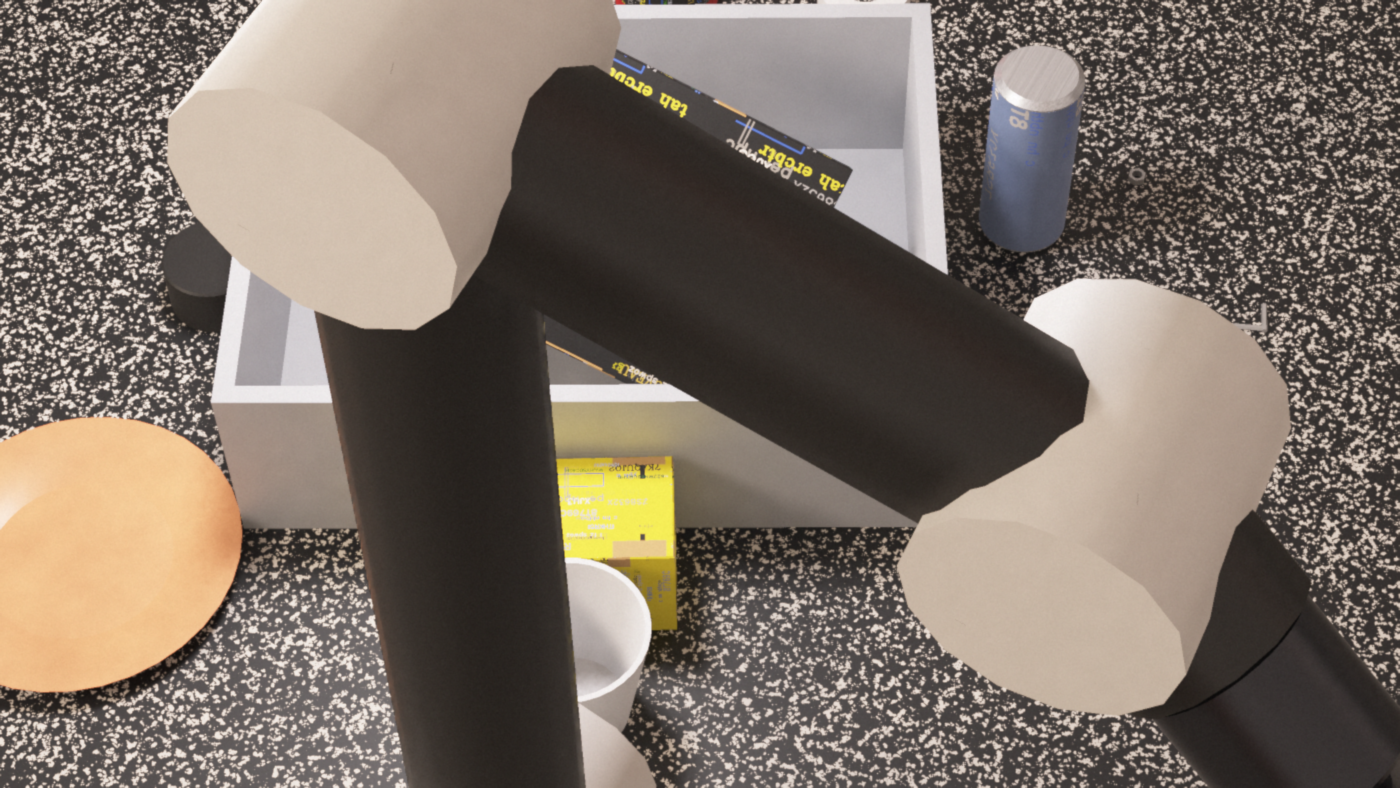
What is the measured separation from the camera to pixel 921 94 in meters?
1.569

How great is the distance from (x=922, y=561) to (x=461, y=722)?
0.273m

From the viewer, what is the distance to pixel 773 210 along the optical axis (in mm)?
874

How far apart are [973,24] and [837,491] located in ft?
1.365

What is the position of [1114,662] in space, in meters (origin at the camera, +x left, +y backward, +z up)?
(-0.142, -0.913, -0.092)

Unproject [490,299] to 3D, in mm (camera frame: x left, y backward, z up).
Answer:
(71, -907, 32)

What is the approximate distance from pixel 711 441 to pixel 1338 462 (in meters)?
0.375

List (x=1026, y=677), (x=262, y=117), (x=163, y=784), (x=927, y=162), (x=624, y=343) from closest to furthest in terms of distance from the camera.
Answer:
(x=262, y=117) → (x=624, y=343) → (x=1026, y=677) → (x=163, y=784) → (x=927, y=162)

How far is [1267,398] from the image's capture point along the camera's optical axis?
0.935 meters

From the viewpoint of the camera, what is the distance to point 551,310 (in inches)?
34.51

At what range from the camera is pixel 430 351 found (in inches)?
36.01

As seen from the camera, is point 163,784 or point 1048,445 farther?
point 163,784

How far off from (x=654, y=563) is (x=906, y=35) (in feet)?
1.277

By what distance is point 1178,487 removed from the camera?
0.894 metres

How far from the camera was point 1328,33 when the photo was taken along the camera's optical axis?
1762 millimetres

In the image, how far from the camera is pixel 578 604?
4.739 ft

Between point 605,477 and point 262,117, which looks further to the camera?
point 605,477
